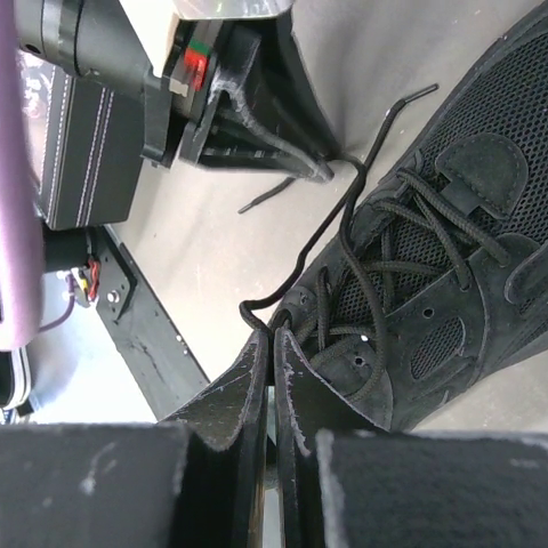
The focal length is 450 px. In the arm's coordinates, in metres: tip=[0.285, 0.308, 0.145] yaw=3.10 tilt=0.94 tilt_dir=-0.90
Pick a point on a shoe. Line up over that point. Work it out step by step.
Shoe: at (504, 231)
Going straight down, the gripper lands at: (320, 320)
Error right in the picture ~ 0.054 m
Error up in the picture ~ 0.035 m
Picture right, in the arm's axes = (cos(yaw), sin(yaw)) = (cos(3.10), sin(3.10)) = (-0.999, 0.042)
Picture up, in the arm's axes = (-sin(yaw), cos(yaw)) = (-0.042, -0.999)
Move = error right * picture right + error up * picture up = 0.054 * (-0.999, 0.042) + 0.035 * (-0.042, -0.999) = (-0.055, -0.033) m
New position = tip + move = (0.285, 0.308) + (-0.055, -0.033) = (0.230, 0.275) m
Length of the move = sqrt((-0.055)**2 + (-0.033)**2) = 0.064 m
Lined up before moving (within 0.02 m)? 0.064 >= 0.02, so no
